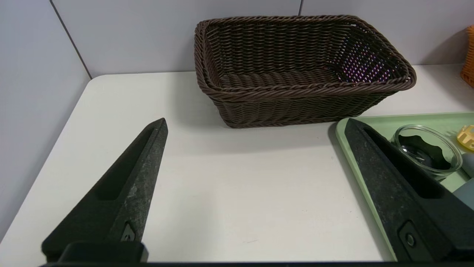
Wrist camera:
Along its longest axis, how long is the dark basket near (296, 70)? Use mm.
about 298 millimeters

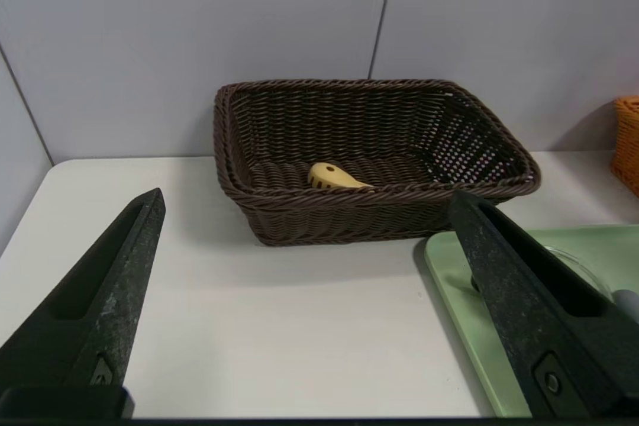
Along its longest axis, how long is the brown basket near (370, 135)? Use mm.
about 298 millimeters

